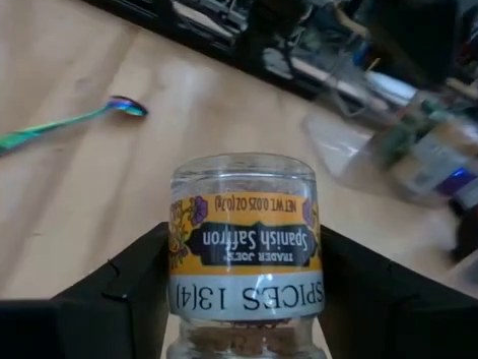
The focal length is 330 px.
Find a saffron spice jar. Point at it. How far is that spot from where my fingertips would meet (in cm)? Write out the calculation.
Where the fingertips would meet: at (236, 234), depth ≈ 10.9 cm
Saffron spice jar: at (245, 246), depth ≈ 7.3 cm
Forward = object depth - fingertip depth = 7.3 - 10.9 = -3.6 cm
Right of the fingertips ≈ -0.2 cm
Down from the fingertips ≈ -0.3 cm
Distance = √(forward² + right² + down²) = √((-3.6)² + (-0.2)² + (-0.3)²) = 3.6 cm
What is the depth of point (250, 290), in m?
0.070
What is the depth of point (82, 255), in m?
0.222
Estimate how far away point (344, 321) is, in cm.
7.6
